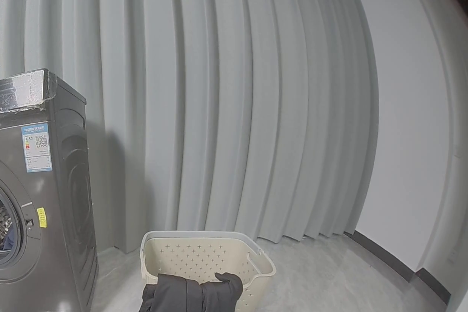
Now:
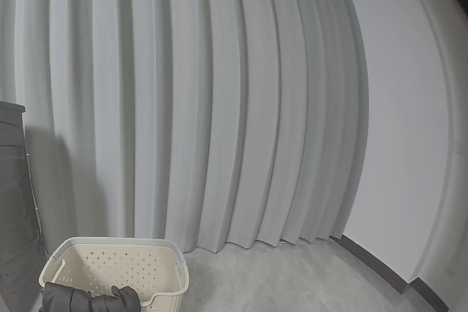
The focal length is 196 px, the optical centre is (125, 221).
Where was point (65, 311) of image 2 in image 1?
[180, 299]
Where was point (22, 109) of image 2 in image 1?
[85, 101]
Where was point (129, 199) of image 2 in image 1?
[176, 196]
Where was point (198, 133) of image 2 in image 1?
[242, 136]
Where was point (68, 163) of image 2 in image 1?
[121, 160]
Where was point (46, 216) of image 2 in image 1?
[93, 213]
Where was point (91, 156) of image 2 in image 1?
[141, 154]
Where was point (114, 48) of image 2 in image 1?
[170, 50]
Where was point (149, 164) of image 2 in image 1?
[198, 163]
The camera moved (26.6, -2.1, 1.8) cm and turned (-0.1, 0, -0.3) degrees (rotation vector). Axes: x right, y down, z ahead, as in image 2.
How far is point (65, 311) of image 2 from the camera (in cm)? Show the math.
In image 1: (180, 299)
Lens distortion: too large to triangulate
Estimated depth ~ 41.3 cm
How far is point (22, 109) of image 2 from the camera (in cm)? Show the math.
In image 1: (85, 101)
Lens distortion: too large to triangulate
Estimated depth ~ 69.6 cm
